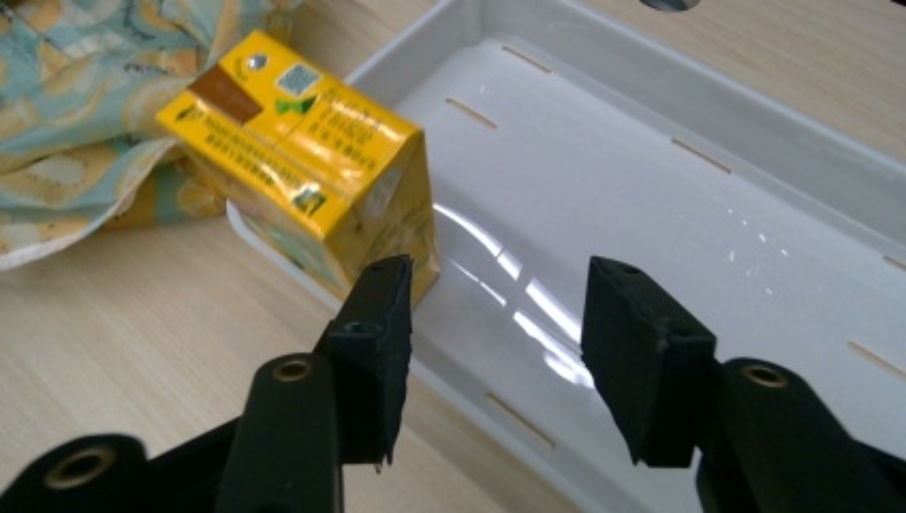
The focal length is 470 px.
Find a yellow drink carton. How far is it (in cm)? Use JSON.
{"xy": [313, 157], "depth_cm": 12.2}
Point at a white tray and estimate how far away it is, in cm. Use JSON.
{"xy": [607, 154], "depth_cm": 25.2}
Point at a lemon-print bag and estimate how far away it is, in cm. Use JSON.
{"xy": [101, 58], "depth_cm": 20.5}
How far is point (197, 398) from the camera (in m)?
0.199
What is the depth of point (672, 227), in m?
0.234
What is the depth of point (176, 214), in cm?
22.4
